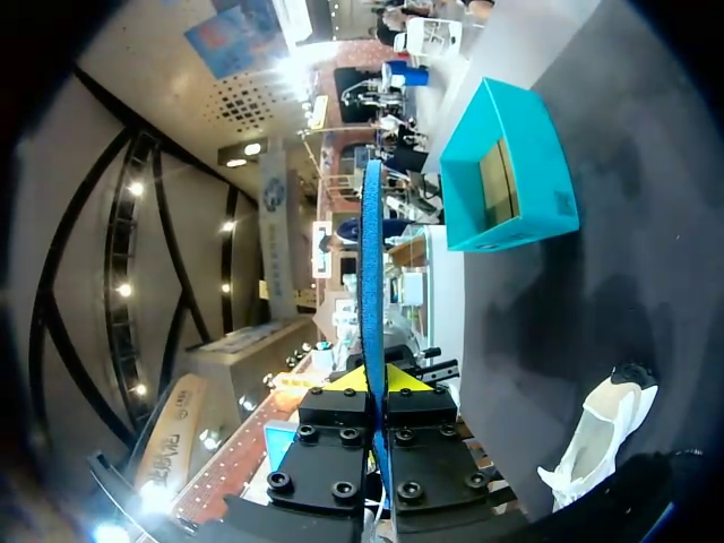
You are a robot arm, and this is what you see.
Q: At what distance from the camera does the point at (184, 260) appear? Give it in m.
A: 4.289 meters.
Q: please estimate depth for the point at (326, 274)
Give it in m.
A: Depth: 6.768 meters.
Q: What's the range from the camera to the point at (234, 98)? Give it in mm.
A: 3742 millimeters, roughly.
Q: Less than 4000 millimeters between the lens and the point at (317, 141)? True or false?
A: False
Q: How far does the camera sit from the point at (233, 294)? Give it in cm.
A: Looks like 594.4 centimeters.
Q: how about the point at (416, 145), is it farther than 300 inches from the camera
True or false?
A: False
